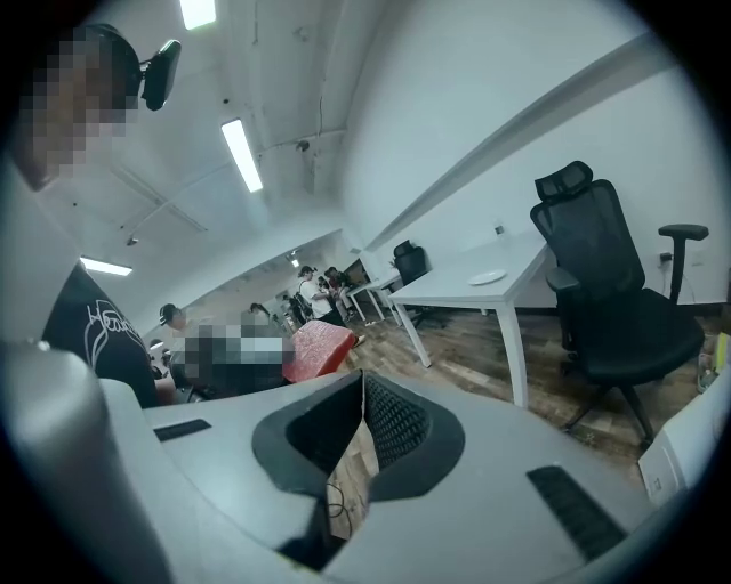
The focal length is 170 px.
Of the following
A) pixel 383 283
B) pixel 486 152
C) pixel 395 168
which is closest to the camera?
pixel 486 152

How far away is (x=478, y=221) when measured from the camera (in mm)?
1316

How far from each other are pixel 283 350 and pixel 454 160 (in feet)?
5.237

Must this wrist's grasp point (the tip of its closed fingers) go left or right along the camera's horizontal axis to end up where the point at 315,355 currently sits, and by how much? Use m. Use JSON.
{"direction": "left", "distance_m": 0.035}

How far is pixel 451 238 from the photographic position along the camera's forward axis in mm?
1678

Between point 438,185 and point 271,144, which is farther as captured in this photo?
point 271,144

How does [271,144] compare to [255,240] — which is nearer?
[271,144]

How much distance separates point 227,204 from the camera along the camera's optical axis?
2.476 meters

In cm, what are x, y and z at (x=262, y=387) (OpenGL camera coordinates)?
(-10.1, -9.6, -14.0)

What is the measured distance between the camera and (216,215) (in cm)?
254.3

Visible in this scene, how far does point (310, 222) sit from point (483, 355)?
3.464m

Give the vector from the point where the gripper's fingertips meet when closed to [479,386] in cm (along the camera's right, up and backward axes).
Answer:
(75.0, -58.9, -82.3)

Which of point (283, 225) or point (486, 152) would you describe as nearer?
point (486, 152)

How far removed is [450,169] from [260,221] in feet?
10.737

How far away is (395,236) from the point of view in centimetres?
257.6

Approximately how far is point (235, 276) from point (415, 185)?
3242 mm

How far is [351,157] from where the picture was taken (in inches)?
88.04

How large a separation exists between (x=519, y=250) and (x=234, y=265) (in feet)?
12.597

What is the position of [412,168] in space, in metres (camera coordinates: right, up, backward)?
(0.461, 1.187, -1.470)

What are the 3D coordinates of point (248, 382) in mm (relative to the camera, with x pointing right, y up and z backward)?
(-114, -91, -136)

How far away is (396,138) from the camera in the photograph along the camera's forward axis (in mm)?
1402

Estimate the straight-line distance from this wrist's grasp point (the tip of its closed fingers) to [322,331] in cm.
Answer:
6.4

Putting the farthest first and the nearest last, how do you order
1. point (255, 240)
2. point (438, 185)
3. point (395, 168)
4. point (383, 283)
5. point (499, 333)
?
point (255, 240), point (383, 283), point (395, 168), point (438, 185), point (499, 333)

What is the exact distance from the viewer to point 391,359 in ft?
6.083

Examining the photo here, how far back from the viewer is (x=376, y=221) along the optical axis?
257.3 centimetres

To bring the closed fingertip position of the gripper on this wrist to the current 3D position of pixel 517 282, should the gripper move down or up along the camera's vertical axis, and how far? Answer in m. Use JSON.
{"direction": "up", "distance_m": 0.075}

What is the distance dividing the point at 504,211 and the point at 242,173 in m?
2.724
